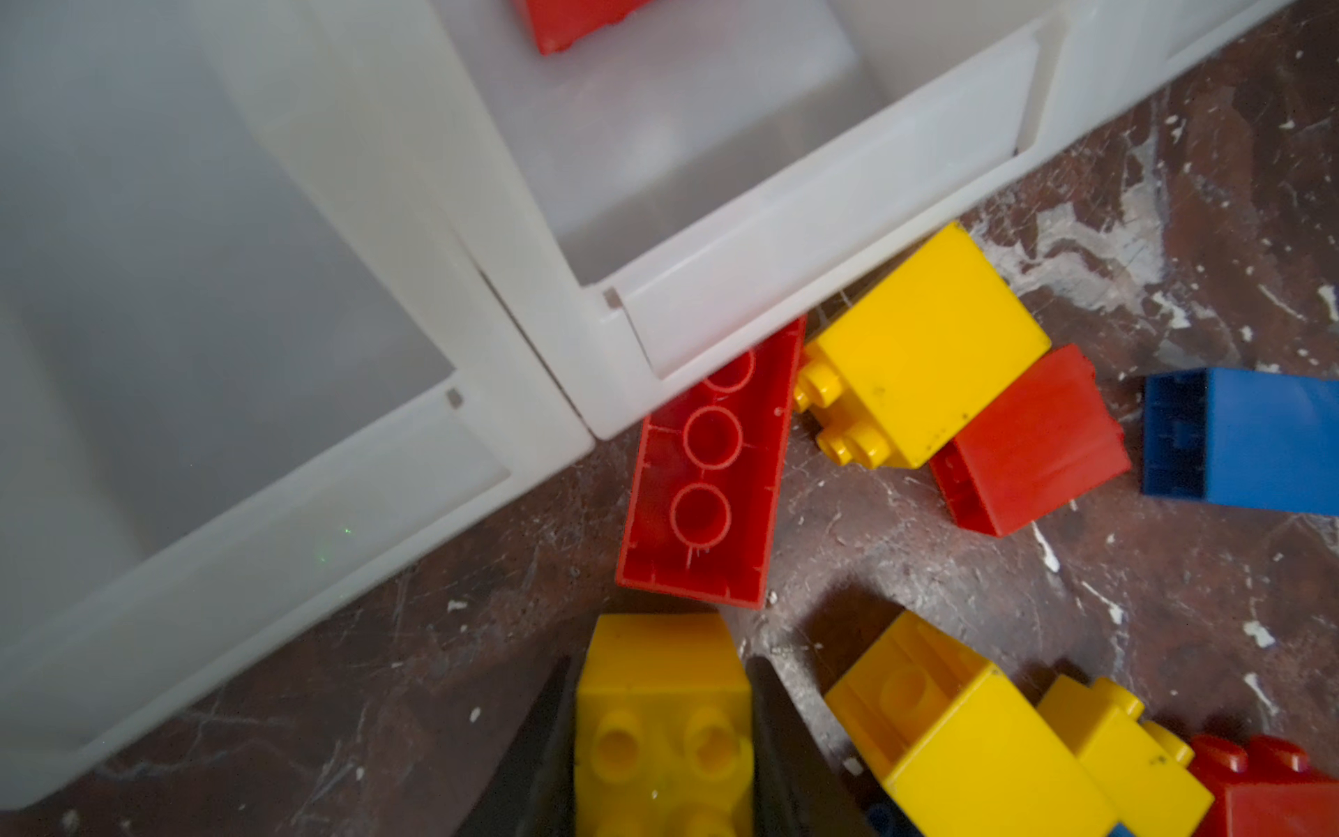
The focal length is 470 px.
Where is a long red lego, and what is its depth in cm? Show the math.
Position in the image: (713, 440)
Edges: (640, 443), (782, 464)
Apparent size = sqrt((782 - 640)^2 + (464 - 443)^2) = 144 px
True size: about 3.1 cm
Distance from the camera = focal length * true size / apparent size = 470 * 3.1 / 144 = 10.1 cm
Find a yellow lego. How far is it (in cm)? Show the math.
Position in the image: (936, 341)
Edges: (859, 300), (965, 424)
Apparent size = sqrt((965 - 859)^2 + (424 - 300)^2) = 163 px
True size: about 3.2 cm
Distance from the camera = focal length * true size / apparent size = 470 * 3.2 / 163 = 9.2 cm
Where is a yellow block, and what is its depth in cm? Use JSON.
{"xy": [959, 748], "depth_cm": 9.2}
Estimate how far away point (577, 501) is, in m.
0.122
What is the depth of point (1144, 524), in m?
0.129
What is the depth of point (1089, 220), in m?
0.133
